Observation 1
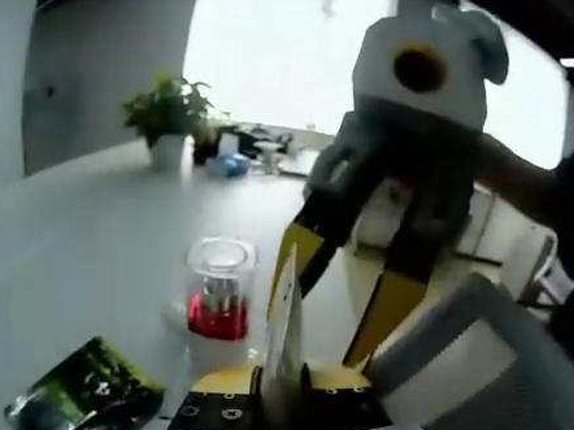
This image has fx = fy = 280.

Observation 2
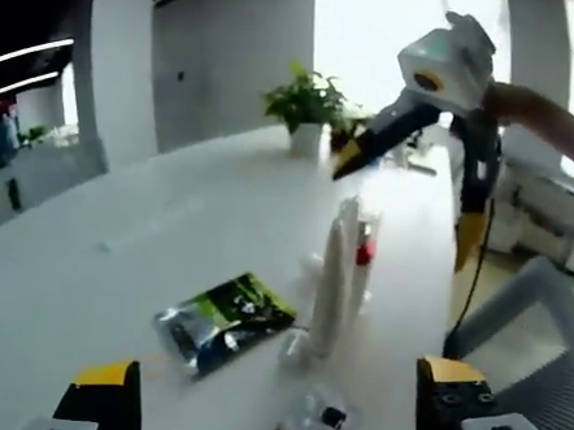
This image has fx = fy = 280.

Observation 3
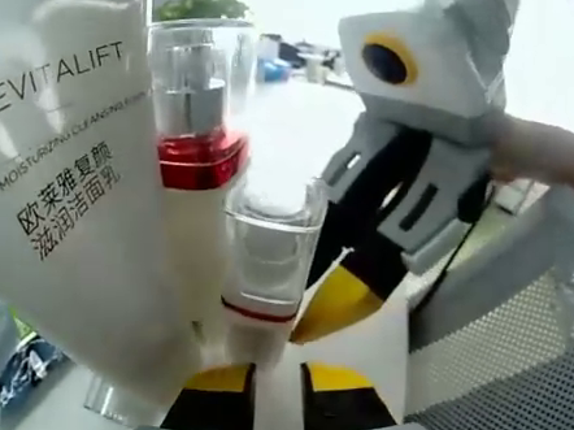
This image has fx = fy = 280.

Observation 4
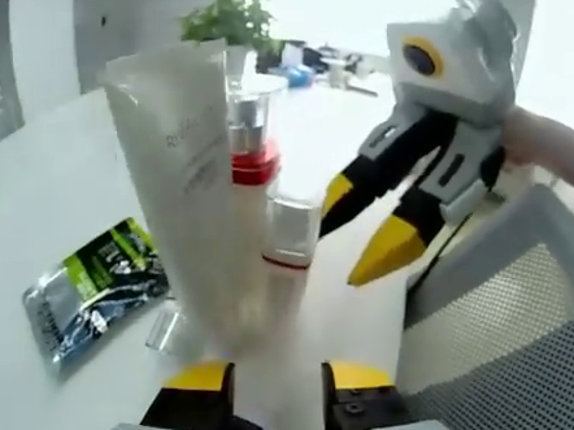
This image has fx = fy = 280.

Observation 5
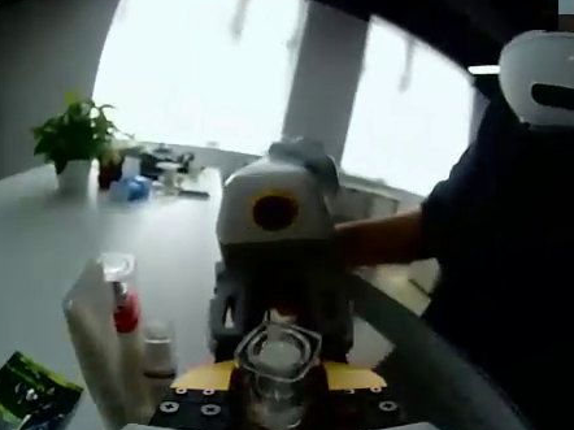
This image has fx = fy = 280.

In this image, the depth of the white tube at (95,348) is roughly 4.1 inches.
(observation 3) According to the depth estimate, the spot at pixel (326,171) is 6.1 inches from the camera.
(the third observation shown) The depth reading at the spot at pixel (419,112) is 4.3 inches.
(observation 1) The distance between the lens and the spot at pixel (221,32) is 76.4 inches.
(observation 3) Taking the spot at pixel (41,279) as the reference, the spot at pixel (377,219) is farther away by 3.6 inches.
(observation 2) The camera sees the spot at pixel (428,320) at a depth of 12.8 inches.
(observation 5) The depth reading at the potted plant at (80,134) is 28.5 inches.
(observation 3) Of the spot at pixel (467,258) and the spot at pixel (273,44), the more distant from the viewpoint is the spot at pixel (273,44).
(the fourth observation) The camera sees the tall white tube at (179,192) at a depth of 3.2 inches.
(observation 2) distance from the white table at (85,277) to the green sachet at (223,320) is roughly 11.0 inches
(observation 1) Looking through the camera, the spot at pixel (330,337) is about 12.2 inches away.
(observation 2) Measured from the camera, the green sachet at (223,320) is 12.5 inches away.
